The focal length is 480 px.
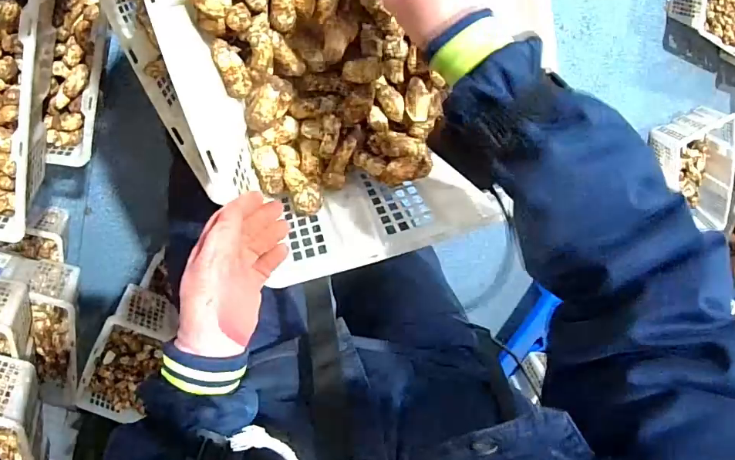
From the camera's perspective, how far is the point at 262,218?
41.9 centimetres

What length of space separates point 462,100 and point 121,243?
103.6 centimetres

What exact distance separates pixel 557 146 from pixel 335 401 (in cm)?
29.1

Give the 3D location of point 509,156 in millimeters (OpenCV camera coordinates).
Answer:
(102, -51, 325)

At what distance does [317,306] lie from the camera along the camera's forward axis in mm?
495

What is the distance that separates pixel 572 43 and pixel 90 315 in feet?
5.062

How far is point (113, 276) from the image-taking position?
1.126 meters

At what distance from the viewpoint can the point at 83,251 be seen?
3.544ft

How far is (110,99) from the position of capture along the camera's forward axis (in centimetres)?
89.8

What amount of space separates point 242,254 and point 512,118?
26.1 cm

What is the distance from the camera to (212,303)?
13.69 inches

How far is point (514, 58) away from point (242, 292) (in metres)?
0.290

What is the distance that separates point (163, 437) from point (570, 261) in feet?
1.075

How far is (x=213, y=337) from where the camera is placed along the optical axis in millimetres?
346

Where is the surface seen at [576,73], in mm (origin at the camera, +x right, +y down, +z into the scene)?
(585, -418, 1167)

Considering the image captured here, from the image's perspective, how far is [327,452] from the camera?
0.372 metres

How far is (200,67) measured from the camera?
42.3cm

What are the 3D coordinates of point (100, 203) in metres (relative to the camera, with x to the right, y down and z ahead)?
(-0.646, -0.061, 1.024)
